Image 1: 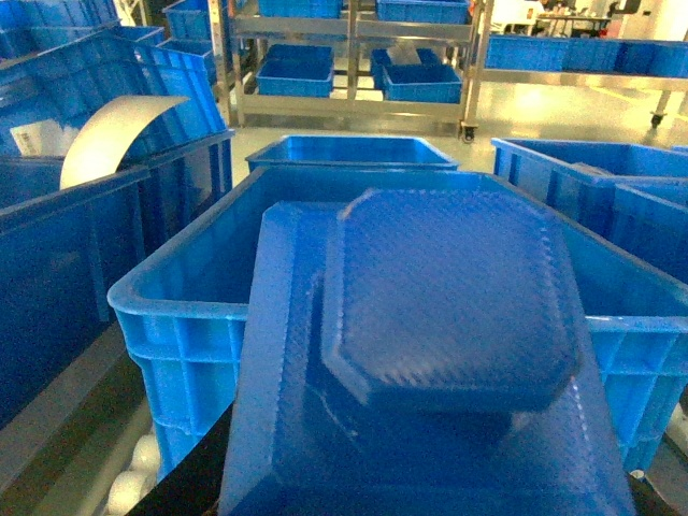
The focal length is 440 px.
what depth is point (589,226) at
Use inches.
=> 24.5
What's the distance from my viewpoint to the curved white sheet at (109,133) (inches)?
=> 20.6
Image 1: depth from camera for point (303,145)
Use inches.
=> 40.1
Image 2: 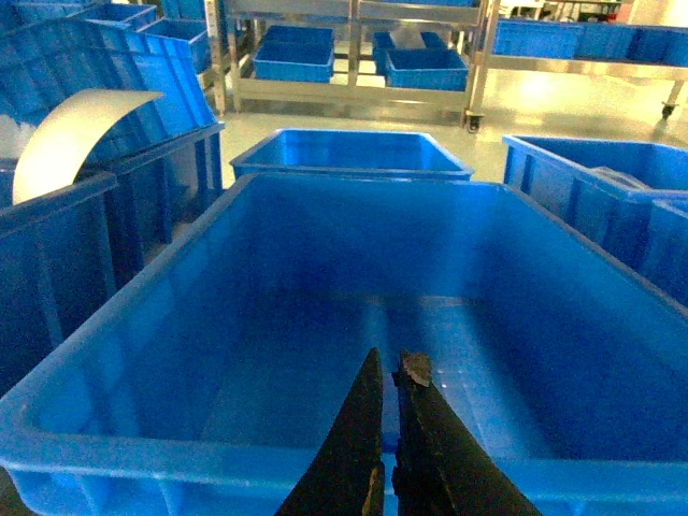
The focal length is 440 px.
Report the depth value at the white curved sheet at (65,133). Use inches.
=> 17.7
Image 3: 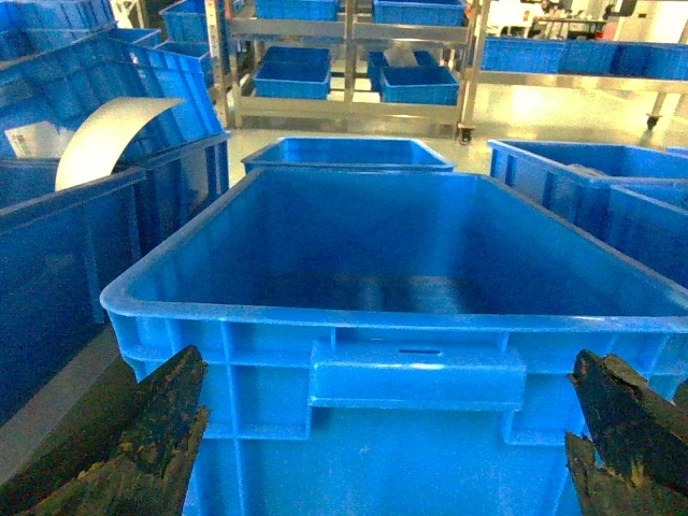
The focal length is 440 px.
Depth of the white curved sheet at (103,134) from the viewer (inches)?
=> 20.6
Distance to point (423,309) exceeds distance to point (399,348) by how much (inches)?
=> 14.0
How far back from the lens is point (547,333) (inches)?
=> 8.2
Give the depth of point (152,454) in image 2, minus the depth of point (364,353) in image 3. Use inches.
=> -2.7
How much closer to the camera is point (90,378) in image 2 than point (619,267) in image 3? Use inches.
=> 4.0
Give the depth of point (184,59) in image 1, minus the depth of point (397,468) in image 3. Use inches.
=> 22.2
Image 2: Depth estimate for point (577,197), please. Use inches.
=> 24.9
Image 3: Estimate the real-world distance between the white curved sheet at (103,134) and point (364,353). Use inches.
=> 19.3
